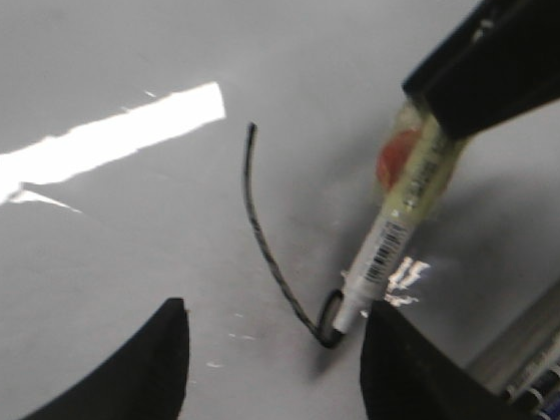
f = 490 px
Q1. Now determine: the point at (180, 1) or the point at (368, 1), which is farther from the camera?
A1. the point at (368, 1)

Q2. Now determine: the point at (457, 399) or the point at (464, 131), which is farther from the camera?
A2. the point at (464, 131)

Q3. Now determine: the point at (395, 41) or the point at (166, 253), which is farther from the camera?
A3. the point at (395, 41)

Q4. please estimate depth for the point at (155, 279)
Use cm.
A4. 20.4 cm

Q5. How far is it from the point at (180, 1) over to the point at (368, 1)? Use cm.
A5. 12.7 cm

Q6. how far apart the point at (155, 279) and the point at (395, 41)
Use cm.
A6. 21.4 cm

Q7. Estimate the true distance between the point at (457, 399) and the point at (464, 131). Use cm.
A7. 10.9 cm

